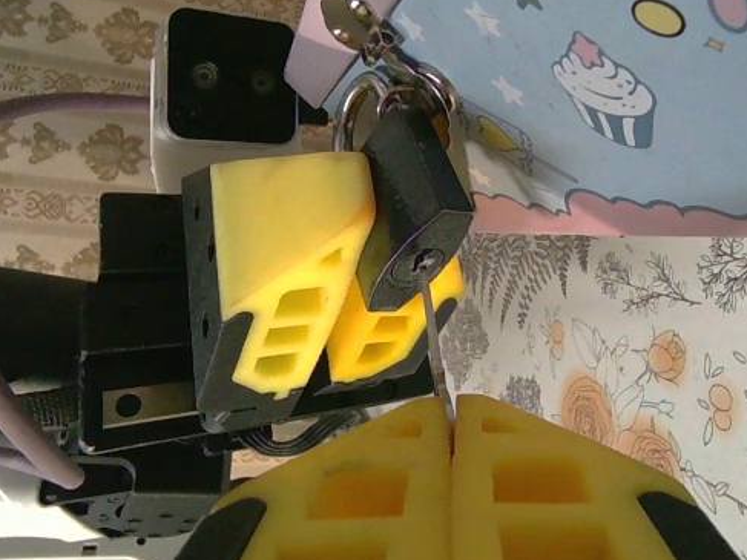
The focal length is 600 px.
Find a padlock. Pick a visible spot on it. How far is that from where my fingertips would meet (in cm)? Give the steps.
Where the fingertips would meet: at (450, 428), depth ≈ 9.3 cm
Padlock: at (427, 212), depth ≈ 10.4 cm
Forward = object depth - fingertip depth = 10.4 - 9.3 = 1.1 cm
Right of the fingertips ≈ -0.4 cm
Down from the fingertips ≈ -3.4 cm
Distance = √(forward² + right² + down²) = √(1.1² + (-0.4)² + (-3.4)²) = 3.6 cm
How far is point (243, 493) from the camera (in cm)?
6.5
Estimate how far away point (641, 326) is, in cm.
21.9
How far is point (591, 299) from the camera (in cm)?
25.1
